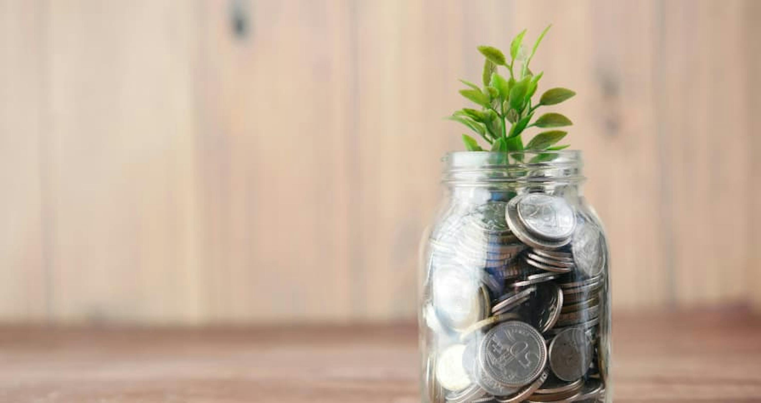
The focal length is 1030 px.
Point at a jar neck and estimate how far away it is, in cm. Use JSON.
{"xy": [512, 174], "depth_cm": 43.2}
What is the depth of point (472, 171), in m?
0.437
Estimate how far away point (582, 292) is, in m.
0.418
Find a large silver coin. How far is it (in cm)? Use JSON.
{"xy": [513, 353], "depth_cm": 40.8}
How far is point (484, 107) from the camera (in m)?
0.441
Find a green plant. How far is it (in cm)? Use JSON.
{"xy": [511, 103], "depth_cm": 43.3}
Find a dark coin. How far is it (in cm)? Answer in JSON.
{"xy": [571, 354], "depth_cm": 41.4}
